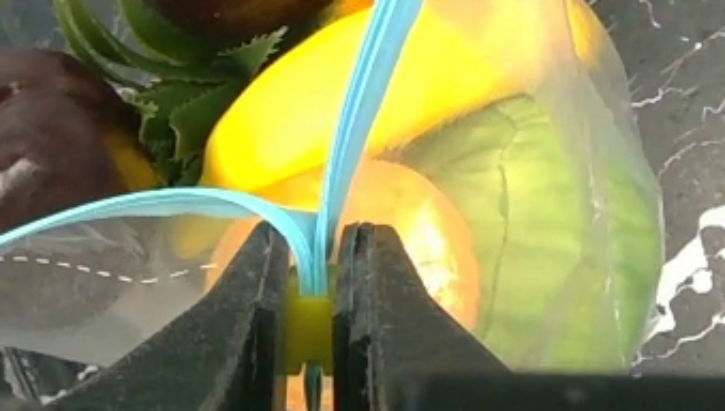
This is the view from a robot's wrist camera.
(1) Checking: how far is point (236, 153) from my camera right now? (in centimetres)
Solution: roughly 21.1 centimetres
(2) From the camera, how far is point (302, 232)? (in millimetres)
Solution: roughly 131 millimetres
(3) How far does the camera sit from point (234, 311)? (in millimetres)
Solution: roughly 102 millimetres
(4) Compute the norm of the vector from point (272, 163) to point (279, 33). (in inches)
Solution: roughly 1.8 inches
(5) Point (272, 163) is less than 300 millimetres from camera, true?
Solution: yes
